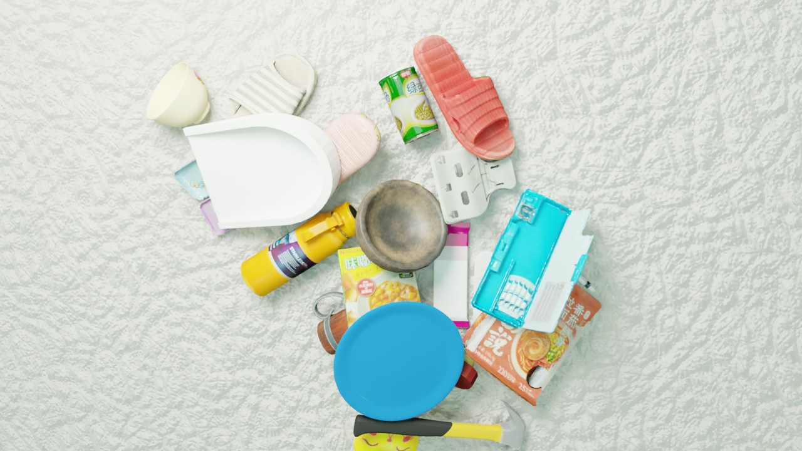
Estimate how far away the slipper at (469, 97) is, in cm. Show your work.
Edges: (433, 35), (500, 160)
Actual span across the view ~ 23.7 cm
Span in the image = sqrt((500 - 433)**2 + (160 - 35)**2) = 142 px
Focal length ~ 570 px
Depth = focal length * actual span / span in the image = 570 * 23.7 / 142 = 95.1 cm
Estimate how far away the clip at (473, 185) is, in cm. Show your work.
Edges: (436, 191), (515, 174)
Actual span across the view ~ 14.3 cm
Span in the image = sqrt((515 - 436)**2 + (191 - 174)**2) = 81 px
Depth = focal length * actual span / span in the image = 570 * 14.3 / 81 = 100.6 cm
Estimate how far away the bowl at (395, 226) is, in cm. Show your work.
Edges: (400, 179), (400, 272)
Actual span across the view ~ 16.2 cm
Span in the image = 272 - 179 = 93 px
Depth = focal length * actual span / span in the image = 570 * 16.2 / 93 = 99.3 cm
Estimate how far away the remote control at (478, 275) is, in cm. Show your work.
Edges: (485, 250), (472, 320)
Actual span across the view ~ 12.9 cm
Span in the image = sqrt((485 - 472)**2 + (320 - 250)**2) = 71 px
Depth = focal length * actual span / span in the image = 570 * 12.9 / 71 = 103.6 cm
